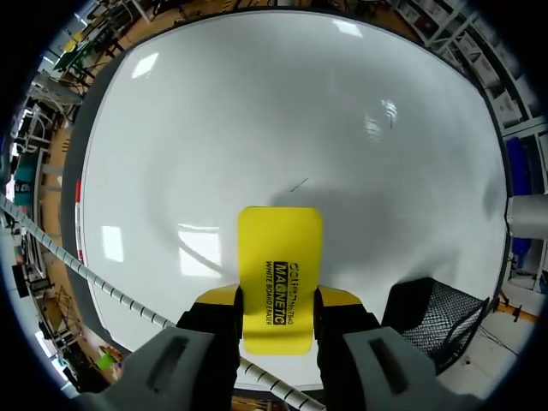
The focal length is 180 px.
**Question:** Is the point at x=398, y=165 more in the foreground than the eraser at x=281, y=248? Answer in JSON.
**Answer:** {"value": false}

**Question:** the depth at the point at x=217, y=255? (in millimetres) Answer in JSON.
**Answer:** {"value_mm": 157}

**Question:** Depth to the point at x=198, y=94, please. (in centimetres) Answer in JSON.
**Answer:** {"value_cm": 15.8}

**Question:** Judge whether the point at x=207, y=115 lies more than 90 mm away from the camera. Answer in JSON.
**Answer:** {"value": true}

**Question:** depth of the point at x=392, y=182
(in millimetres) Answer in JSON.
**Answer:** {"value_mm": 156}

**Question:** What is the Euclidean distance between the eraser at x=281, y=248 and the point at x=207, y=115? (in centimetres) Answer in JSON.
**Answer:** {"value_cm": 15.4}

